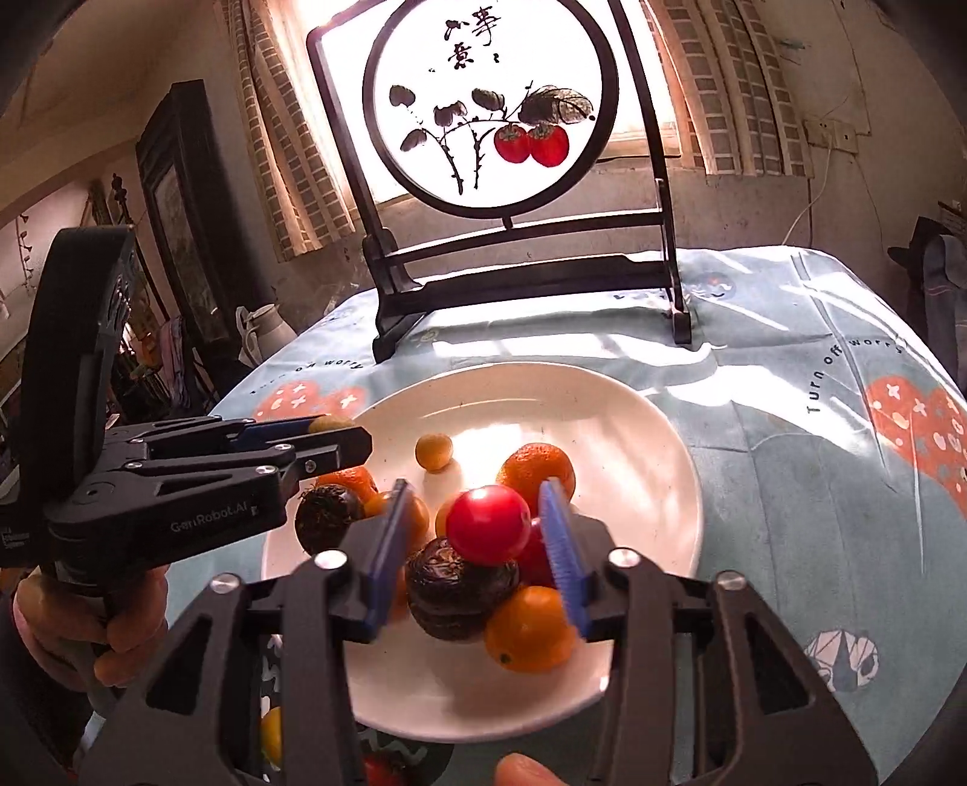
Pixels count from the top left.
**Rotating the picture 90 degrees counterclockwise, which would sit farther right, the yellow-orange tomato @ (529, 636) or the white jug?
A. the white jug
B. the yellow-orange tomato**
B

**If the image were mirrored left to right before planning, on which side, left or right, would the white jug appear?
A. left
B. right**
B

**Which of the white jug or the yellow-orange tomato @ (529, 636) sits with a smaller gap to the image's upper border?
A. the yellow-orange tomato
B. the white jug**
B

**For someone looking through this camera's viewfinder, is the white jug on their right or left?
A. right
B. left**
B

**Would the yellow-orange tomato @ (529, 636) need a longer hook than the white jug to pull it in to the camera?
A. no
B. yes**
A

